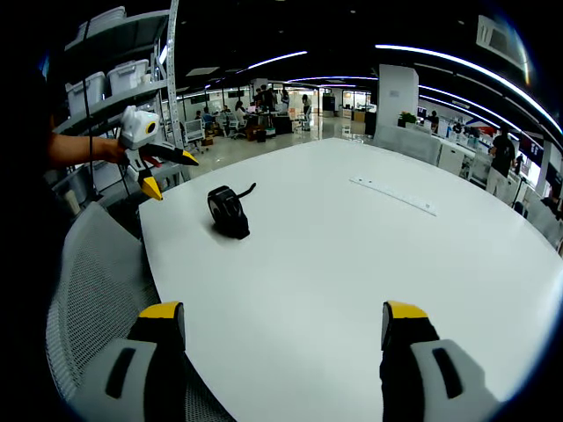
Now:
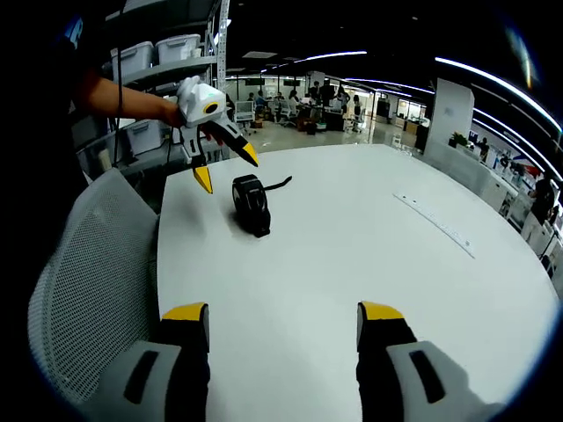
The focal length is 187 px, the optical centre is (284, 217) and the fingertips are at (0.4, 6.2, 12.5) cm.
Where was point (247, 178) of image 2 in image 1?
[221, 189]
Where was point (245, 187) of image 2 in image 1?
[221, 197]
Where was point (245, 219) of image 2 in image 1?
[226, 226]
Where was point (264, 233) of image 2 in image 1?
[245, 235]
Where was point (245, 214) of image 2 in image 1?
[224, 221]
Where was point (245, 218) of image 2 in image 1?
[226, 225]
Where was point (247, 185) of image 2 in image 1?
[222, 195]
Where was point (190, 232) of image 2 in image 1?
[177, 248]
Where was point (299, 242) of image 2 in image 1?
[277, 236]
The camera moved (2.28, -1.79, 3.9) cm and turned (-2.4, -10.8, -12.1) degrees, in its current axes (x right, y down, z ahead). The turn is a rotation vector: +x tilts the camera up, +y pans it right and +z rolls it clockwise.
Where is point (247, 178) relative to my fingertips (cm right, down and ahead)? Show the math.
In image 1: (221, 189)
Lens distortion: too large to triangulate
Estimated depth ≈ 30.6 cm
Right of the camera ≈ -6.2 cm
Down from the camera ≈ -6.5 cm
From the fingertips = (right, down, depth) - fingertips = (-6.2, -6.5, 30.6) - (0.4, 6.2, 12.5) = (-6.6, -12.7, 18.1) cm
Is that point where the fingertips would close? no
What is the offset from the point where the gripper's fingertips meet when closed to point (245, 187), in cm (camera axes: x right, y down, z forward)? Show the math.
In image 1: (221, 197)
Lens distortion: too large to triangulate
Estimated depth ≈ 29.3 cm
Right of the camera = (x - centre x) × depth / focal length = (245 - 284) × 29.3 / 187 = -6.1 cm
Down from the camera = (y - centre y) × depth / focal length = (187 - 217) × 29.3 / 187 = -4.7 cm
From the fingertips = (right, down, depth) - fingertips = (-6.1, -4.7, 29.3) - (0.4, 6.2, 12.5) = (-6.5, -10.9, 16.8) cm
Is that point where the fingertips would close? no
